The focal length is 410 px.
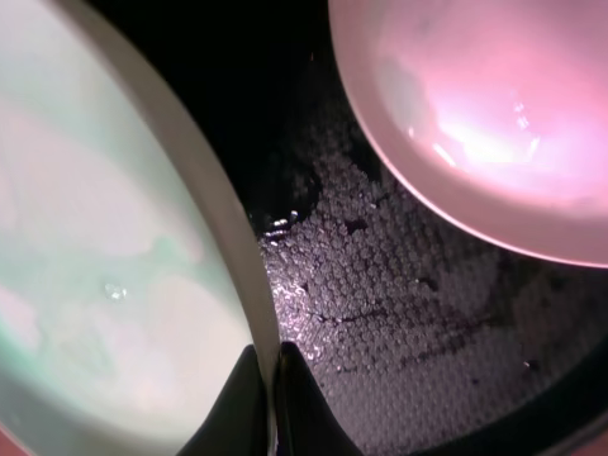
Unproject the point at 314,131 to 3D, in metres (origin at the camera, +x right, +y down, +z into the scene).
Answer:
(0.004, -0.038, 0.162)

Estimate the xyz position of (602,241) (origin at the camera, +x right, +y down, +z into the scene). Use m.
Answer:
(0.114, 0.005, 0.169)

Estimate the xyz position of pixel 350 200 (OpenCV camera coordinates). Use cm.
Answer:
(1.9, -1.1, 17.4)

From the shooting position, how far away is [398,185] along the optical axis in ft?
0.561

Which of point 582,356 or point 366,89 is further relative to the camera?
point 582,356

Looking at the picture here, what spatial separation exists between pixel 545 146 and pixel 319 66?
8.8cm

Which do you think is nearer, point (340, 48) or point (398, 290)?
point (340, 48)

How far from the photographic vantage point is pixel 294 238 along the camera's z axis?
0.593ft

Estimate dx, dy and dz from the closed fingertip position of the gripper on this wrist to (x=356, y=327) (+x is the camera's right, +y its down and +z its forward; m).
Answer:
(0.034, 0.013, 0.104)

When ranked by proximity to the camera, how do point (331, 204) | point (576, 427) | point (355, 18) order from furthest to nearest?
1. point (576, 427)
2. point (331, 204)
3. point (355, 18)

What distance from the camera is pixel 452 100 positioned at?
0.506 ft

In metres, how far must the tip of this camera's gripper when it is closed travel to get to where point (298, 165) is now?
0.095

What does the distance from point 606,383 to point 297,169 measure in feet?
0.572

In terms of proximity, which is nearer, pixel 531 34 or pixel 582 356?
pixel 531 34

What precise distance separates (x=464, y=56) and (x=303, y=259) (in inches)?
3.92

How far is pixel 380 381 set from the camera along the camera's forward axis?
0.210m

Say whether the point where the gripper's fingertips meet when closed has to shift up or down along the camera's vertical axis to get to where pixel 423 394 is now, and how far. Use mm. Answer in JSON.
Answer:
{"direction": "down", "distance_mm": 49}

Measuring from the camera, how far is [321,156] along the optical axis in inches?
6.55

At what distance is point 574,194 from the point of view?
16.6cm

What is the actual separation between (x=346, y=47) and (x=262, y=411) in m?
0.116

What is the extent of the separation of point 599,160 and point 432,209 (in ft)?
0.204

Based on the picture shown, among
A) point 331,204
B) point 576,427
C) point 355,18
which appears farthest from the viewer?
point 576,427

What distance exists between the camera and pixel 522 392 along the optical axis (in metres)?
0.208

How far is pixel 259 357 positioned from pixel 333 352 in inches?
5.04

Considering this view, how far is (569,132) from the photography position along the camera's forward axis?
0.516 feet

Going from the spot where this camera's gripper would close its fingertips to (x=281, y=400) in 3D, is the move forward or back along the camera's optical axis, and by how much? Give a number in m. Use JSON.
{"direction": "back", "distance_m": 0.024}

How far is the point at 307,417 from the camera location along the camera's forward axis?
0.062 m
